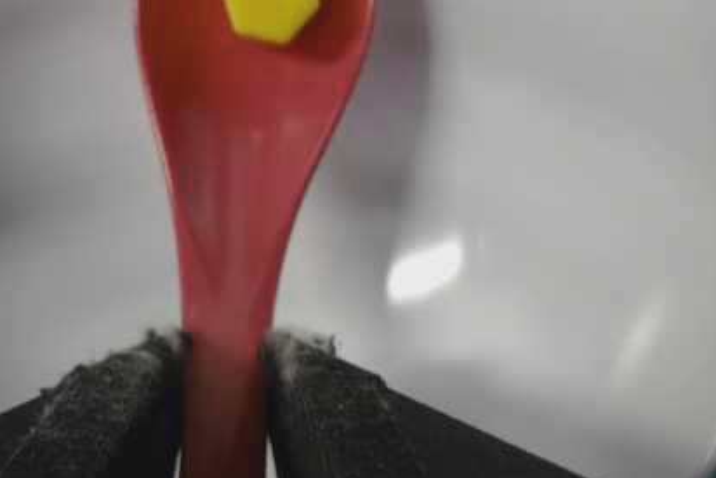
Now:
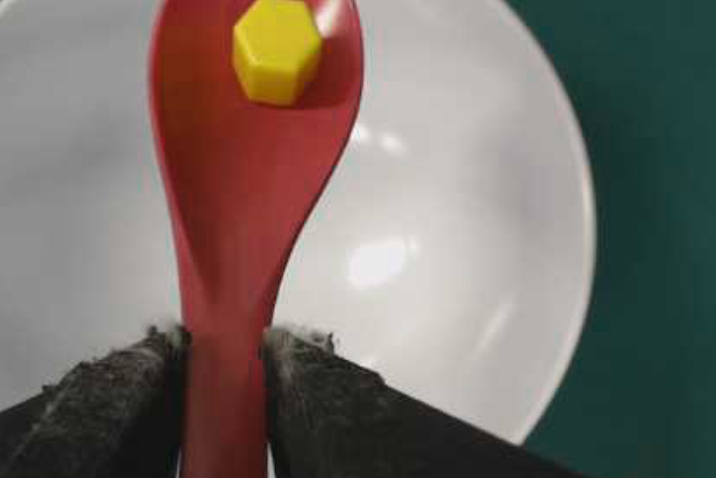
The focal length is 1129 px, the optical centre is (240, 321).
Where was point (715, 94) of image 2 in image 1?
out of view
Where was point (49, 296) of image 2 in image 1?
out of view
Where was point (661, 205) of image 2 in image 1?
out of view
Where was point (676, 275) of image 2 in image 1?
out of view
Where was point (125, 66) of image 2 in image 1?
out of view
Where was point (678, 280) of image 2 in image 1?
out of view
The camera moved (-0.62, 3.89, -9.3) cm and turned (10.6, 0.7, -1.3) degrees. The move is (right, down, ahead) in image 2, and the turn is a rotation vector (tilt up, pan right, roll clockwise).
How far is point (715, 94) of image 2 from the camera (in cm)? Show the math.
Match in image 1: out of view, so can't triangulate
Depth by eye ≈ 32.4 cm
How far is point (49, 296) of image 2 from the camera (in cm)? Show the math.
Match in image 1: out of view, so can't triangulate
Depth by eye ≈ 29.3 cm
